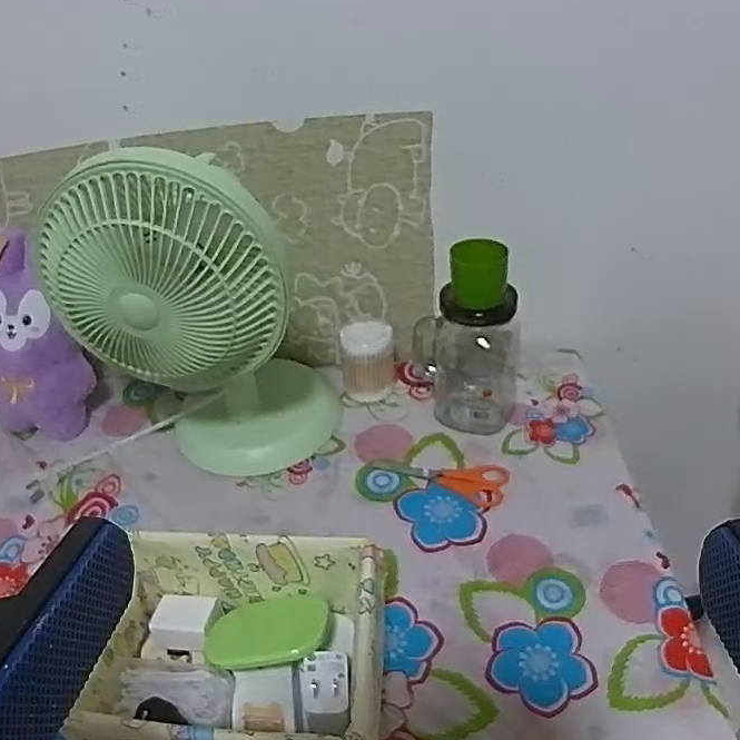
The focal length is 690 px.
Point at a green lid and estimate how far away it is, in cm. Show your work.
Position in the image: (477, 263)
Edge pixels: (479, 238), (479, 311)
Size in the image = 311 - 238 = 73 px
Physical size: about 6.4 cm
Distance = focal length * physical size / size in the image = 690 * 6.4 / 73 = 60.5 cm
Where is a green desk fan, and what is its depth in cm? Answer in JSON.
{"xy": [163, 267], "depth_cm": 46.0}
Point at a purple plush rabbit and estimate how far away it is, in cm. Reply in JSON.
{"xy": [45, 383], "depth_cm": 64.2}
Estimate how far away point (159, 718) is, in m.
0.365
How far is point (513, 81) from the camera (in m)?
0.636
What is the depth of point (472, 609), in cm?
49.9
